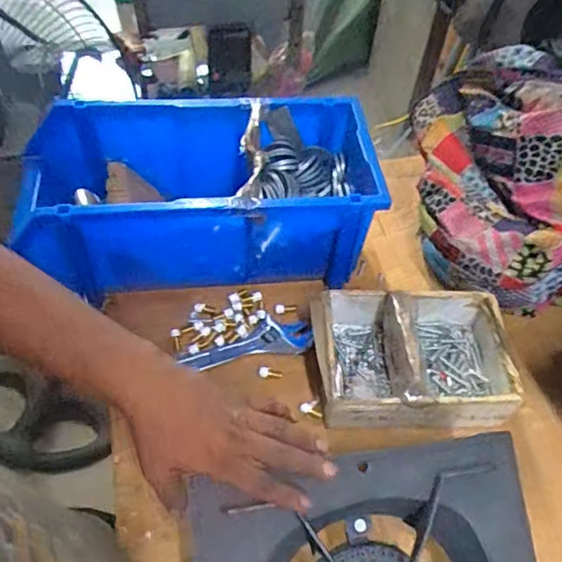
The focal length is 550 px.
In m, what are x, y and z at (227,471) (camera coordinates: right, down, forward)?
(-0.042, 0.150, 0.437)

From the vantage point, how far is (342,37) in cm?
238.2

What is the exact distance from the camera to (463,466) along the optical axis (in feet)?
1.609

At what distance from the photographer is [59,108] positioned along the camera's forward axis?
2.321 ft

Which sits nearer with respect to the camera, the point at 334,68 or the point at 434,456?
the point at 434,456

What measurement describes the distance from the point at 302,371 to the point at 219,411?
0.253 metres

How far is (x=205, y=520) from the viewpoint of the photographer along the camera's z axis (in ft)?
1.458

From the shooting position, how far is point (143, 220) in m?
0.618

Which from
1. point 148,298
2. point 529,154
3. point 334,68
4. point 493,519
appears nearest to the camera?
point 493,519

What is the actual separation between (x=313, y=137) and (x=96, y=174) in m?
0.304

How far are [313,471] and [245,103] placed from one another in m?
0.472

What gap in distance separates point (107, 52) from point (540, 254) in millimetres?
1544

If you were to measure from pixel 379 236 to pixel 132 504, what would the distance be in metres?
0.507

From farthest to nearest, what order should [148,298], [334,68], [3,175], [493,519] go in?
[334,68]
[3,175]
[148,298]
[493,519]

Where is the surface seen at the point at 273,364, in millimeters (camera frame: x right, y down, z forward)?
(-9, 103, 685)

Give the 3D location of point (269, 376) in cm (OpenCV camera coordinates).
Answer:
(-1.3, 11.6, 67.5)

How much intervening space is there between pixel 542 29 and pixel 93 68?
135.8 centimetres

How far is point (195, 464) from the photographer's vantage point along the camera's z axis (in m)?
0.439

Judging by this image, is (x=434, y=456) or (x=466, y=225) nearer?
(x=434, y=456)

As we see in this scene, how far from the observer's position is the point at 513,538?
0.480 m

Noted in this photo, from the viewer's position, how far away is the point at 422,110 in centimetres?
77.8

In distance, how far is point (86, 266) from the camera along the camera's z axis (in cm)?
65.9

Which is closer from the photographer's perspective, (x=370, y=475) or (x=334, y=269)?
(x=370, y=475)
